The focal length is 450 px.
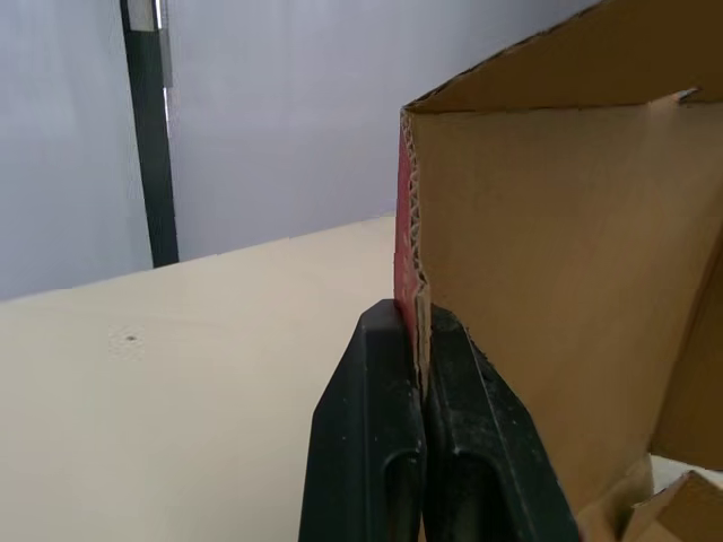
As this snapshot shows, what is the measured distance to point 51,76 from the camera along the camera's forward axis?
557 mm

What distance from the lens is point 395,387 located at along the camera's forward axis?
6.4 centimetres

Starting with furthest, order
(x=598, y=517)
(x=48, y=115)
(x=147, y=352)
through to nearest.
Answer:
1. (x=48, y=115)
2. (x=147, y=352)
3. (x=598, y=517)

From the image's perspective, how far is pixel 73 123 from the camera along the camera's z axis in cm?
59.5

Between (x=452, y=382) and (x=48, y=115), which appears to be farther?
(x=48, y=115)

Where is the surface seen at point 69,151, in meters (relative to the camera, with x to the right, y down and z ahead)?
(-0.401, -0.164, 0.605)

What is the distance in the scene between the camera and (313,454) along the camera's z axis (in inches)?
2.34

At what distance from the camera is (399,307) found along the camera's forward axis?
0.266 feet

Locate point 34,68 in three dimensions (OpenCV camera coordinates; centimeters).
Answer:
(-40.3, -25.0, 54.4)

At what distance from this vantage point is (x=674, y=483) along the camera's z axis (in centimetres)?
25.9

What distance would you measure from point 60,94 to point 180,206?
0.785ft

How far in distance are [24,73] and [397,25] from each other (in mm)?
580

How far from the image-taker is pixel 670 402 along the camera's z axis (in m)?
0.258

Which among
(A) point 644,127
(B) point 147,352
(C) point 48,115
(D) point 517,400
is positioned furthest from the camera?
(C) point 48,115

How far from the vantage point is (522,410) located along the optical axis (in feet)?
0.207

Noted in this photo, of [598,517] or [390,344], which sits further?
[598,517]

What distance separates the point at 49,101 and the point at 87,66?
6.6 centimetres

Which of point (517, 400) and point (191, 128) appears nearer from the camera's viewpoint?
point (517, 400)

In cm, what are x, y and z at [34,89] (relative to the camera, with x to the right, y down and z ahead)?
(-41.0, -22.8, 55.3)

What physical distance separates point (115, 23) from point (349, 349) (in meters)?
0.682

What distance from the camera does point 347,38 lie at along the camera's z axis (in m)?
0.776

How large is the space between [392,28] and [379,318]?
85.4cm
